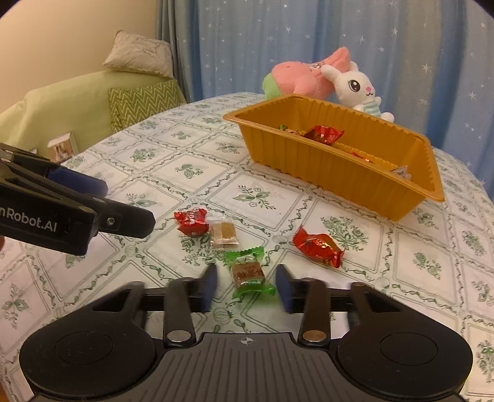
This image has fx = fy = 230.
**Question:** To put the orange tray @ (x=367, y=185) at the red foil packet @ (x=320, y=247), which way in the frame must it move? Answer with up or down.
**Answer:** down

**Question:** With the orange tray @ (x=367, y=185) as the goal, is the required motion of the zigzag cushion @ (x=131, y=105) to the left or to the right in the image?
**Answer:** right

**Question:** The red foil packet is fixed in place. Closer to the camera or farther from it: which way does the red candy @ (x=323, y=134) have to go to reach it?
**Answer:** closer

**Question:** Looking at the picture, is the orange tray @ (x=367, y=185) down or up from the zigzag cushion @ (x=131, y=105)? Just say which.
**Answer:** down

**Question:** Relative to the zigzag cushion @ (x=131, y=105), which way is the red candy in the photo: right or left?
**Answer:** right

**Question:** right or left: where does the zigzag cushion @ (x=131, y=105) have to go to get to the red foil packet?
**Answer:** right

